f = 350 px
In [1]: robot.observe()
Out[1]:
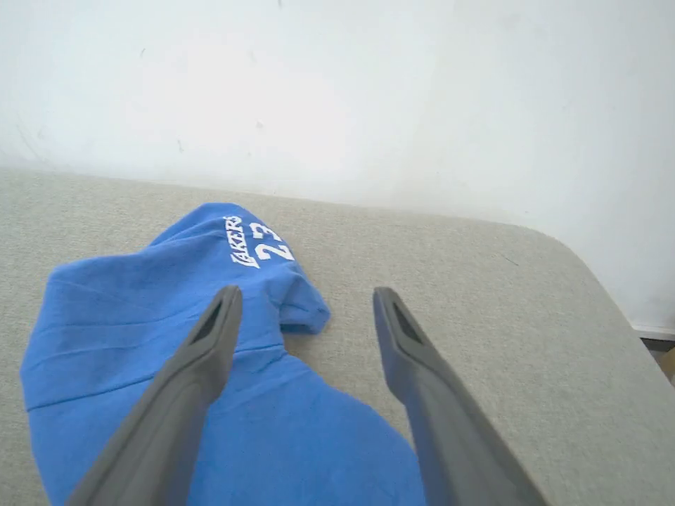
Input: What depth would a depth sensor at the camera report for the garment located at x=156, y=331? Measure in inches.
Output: 7.5
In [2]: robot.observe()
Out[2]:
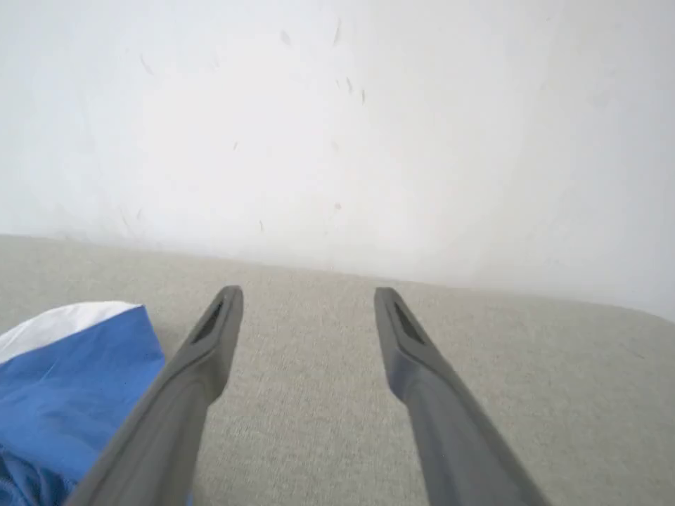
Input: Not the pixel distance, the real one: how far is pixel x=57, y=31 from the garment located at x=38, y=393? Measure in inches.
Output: 20.5
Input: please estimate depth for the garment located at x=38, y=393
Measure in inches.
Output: 7.4
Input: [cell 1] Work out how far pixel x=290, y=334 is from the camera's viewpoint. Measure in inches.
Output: 10.9
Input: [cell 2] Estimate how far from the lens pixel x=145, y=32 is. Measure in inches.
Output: 16.9
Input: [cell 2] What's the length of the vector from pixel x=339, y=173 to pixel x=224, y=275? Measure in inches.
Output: 8.4
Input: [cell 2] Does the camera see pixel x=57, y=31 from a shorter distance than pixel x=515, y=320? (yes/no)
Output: No
